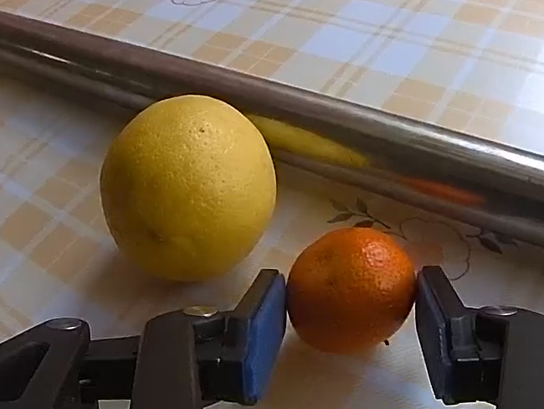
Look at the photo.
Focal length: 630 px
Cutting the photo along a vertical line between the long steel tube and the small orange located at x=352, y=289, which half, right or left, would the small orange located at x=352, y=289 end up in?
left
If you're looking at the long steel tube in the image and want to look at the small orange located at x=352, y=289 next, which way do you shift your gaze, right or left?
left
